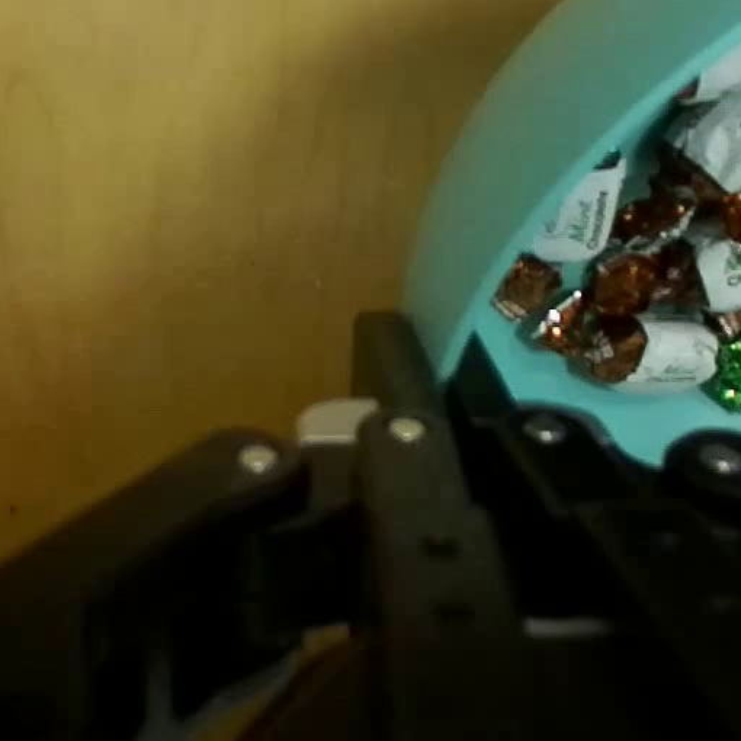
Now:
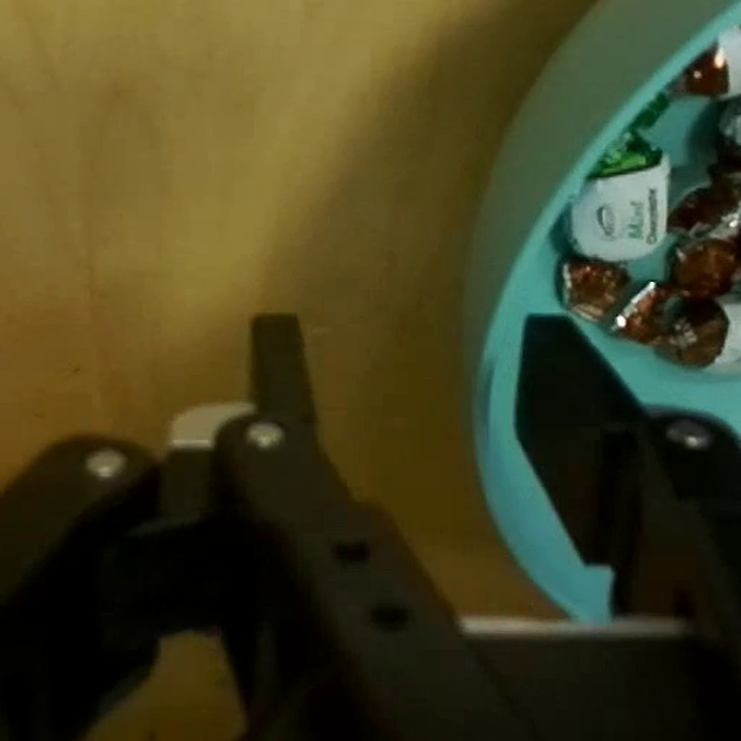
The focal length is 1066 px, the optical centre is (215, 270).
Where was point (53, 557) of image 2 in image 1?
on the gripper
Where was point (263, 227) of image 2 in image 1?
[146, 193]
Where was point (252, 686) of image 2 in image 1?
on the gripper
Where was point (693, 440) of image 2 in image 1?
on the gripper
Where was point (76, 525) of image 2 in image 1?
on the gripper
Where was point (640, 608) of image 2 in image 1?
on the gripper
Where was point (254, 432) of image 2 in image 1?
on the gripper
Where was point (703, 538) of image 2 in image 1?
on the gripper
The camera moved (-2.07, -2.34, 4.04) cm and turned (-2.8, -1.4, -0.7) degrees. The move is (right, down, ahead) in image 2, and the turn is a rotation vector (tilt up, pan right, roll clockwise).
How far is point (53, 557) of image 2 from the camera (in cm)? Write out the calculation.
Match in image 1: it moves with the camera, so can't triangulate
Depth ≈ 10.3 cm
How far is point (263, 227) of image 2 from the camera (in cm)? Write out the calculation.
Match in image 1: (146, 193)
Lens distortion: small
Without the rotation = (146, 193) rotated by (2.8, 1.4, 0.7) degrees = (173, 140)
Parallax in x = 173 − 263 = -90 px
Pixels from centre = 173 − 215 = -42 px
Depth = (focal length × move right − pixels from centre × move ahead) ÷ parallax = (1066 × (-2.07) − (-42) × 4.04) ÷ (-90) = (-2206.62 − (-169.68)) ÷ (-90) = -2036.94 ÷ (-90) = 22.6 cm
